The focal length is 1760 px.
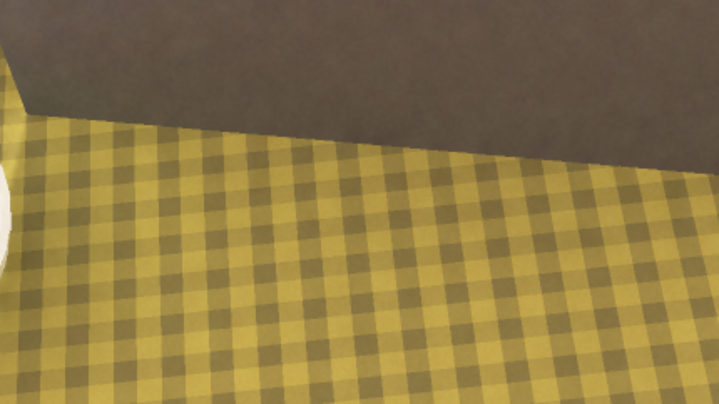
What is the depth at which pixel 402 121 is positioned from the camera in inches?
24.71

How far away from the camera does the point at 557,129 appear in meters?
0.617

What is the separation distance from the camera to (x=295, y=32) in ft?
1.953

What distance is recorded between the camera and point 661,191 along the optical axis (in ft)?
2.042
